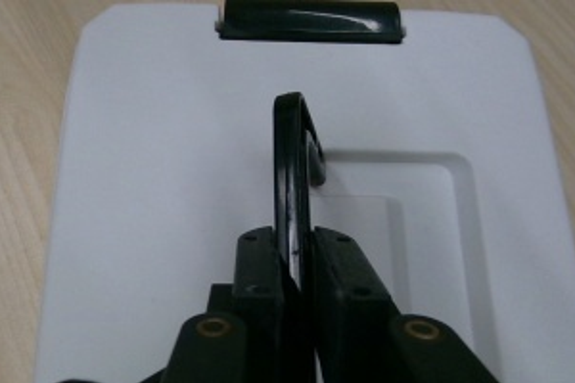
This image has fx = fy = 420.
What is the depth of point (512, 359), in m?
0.132
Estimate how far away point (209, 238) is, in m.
0.136
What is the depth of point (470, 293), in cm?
14.2
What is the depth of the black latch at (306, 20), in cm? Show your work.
True size ≈ 6.6 cm
Edge pixels: (221, 18), (401, 23)
Size in the image = √((401 − 221)² + (23 − 18)²) = 180 px
Distance from the camera = focal length × true size ÷ size in the image = 420 × 6.6 ÷ 180 = 15.4 cm
